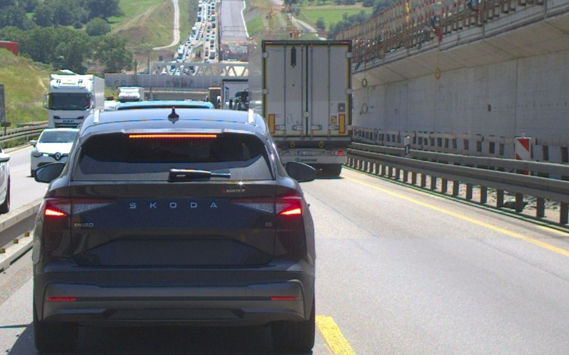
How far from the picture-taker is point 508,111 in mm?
58238

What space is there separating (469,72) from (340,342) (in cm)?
5700

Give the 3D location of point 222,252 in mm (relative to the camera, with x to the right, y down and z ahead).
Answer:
(-367, 447, 11027)

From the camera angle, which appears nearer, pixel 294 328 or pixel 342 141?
pixel 294 328

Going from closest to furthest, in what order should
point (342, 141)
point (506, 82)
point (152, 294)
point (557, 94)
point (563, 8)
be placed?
point (152, 294)
point (563, 8)
point (557, 94)
point (342, 141)
point (506, 82)

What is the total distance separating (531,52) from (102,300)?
1701 inches

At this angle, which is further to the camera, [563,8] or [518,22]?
[518,22]

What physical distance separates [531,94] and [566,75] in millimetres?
5350

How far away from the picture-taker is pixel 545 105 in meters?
51.7

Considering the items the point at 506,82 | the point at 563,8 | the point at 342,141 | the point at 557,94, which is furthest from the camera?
the point at 506,82

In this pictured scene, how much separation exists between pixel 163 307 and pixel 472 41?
49.4 m

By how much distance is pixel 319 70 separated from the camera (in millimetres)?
53318

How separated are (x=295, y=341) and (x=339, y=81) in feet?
138

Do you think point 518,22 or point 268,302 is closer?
point 268,302

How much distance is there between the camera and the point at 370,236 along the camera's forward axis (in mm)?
24984

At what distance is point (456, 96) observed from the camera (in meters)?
72.7

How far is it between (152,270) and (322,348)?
1281mm

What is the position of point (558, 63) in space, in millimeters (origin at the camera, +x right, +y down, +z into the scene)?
(7325, -3032, 49851)

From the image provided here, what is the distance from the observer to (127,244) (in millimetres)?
10944

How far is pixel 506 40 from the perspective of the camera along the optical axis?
53.4 metres

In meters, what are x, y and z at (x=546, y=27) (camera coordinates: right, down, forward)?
(6.53, -3.72, 46.44)

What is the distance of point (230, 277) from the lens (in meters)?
11.0

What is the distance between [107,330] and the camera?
37.2 feet
